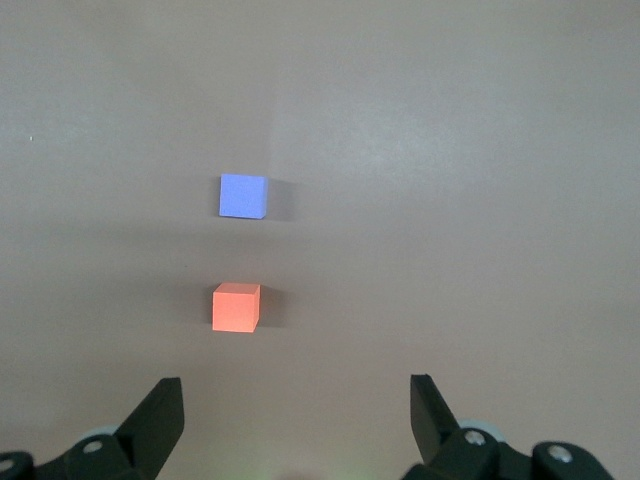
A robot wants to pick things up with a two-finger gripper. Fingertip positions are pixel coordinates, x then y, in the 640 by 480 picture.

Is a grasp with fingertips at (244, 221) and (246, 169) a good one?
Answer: Yes

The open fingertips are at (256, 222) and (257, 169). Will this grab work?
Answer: Yes

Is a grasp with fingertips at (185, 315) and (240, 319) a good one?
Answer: No

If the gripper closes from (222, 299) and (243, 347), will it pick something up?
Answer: No

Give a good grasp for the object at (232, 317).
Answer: [[211, 304], [263, 307]]

